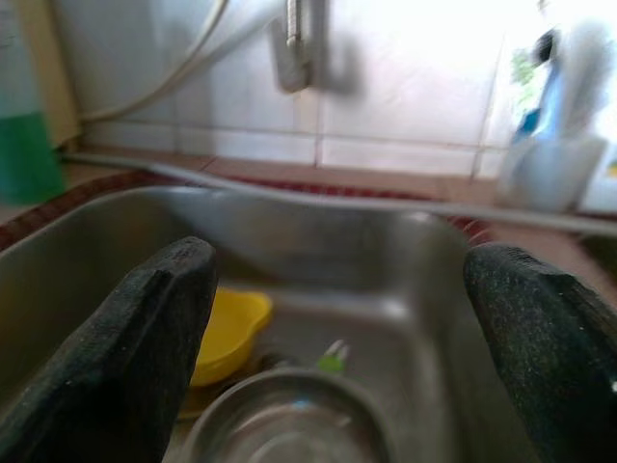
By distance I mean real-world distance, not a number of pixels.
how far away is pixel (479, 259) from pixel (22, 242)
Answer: 0.380 meters
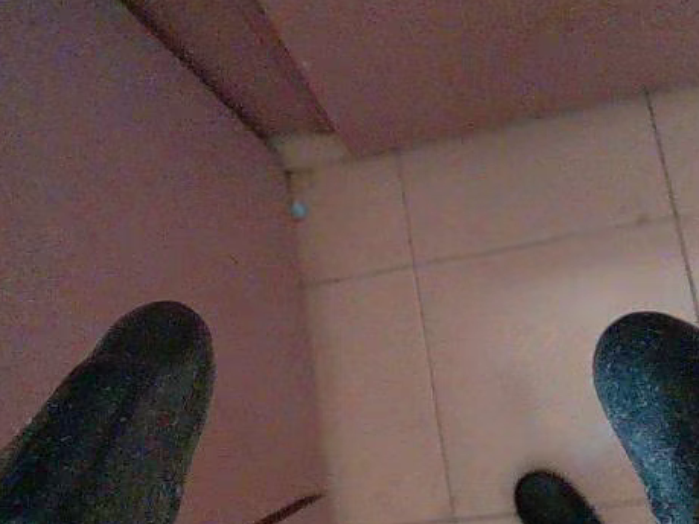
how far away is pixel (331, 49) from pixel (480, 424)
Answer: 0.435 meters
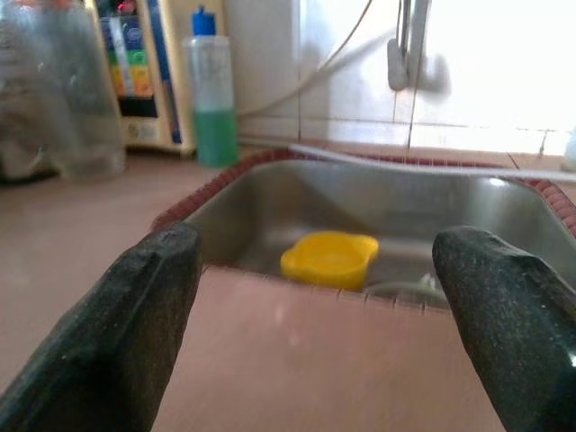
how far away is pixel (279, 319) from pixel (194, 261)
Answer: 0.165 meters
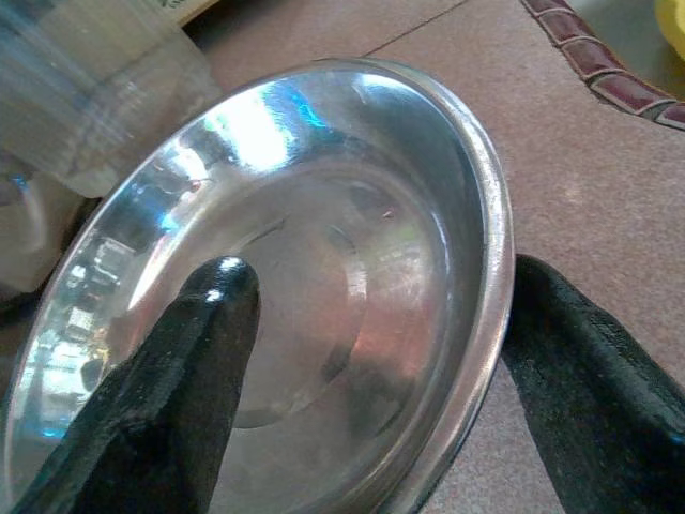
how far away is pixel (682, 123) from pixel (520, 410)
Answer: 0.085 meters
